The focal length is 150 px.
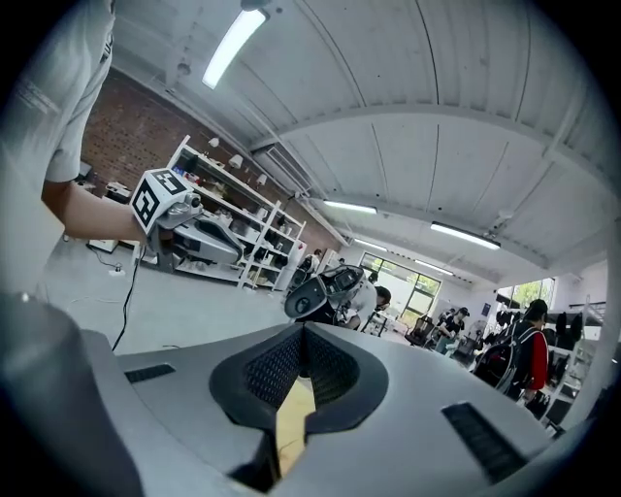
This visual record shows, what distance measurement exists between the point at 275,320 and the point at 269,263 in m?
1.355

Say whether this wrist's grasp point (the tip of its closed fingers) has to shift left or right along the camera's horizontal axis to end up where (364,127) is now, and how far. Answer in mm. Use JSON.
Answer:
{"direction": "right", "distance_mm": 657}

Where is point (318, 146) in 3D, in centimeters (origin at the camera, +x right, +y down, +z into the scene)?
(14.4, -167.2, 207.0)

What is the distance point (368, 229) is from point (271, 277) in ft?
10.561

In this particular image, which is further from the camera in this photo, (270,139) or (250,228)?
(250,228)

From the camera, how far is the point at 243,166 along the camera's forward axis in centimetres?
244.7

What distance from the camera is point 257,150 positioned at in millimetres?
2515

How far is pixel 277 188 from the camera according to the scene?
3335 millimetres

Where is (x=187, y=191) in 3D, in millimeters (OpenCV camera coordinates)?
(-205, -98, 195)

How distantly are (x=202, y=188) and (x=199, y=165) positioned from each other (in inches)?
25.06

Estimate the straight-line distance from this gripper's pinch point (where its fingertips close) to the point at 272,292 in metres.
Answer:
3.609

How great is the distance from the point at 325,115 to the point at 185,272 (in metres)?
3.236

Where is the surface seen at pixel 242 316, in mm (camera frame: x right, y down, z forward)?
(-1006, 995, 1960)

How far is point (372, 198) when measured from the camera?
9.179 ft

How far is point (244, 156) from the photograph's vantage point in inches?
99.98

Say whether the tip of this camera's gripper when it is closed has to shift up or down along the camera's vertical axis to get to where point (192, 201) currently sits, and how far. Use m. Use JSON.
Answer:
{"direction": "up", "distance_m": 0.134}

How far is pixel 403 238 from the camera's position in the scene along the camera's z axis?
372.3cm

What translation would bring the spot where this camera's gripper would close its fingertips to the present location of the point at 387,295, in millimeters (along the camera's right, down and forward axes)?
(857, 445, 1351)

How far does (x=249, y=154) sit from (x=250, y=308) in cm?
296.3

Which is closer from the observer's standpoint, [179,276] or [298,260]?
[179,276]

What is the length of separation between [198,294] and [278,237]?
6.638 ft

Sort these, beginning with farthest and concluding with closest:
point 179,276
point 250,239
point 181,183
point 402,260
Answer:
point 402,260 → point 250,239 → point 179,276 → point 181,183

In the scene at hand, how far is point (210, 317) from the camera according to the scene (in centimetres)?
155.7

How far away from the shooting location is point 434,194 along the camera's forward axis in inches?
68.68

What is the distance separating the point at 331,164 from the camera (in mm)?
2397

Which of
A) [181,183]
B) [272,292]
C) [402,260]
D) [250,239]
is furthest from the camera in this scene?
[402,260]

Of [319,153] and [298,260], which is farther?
[298,260]
